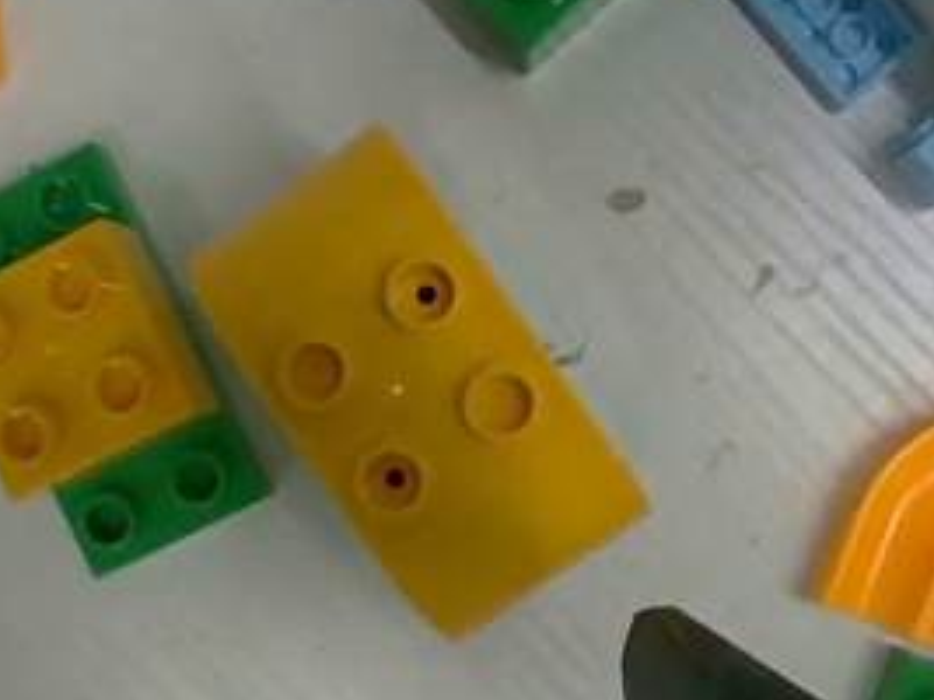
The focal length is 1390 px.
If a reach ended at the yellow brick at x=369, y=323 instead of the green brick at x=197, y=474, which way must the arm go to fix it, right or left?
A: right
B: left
B
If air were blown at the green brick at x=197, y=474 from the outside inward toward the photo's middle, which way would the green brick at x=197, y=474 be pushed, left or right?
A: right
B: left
A
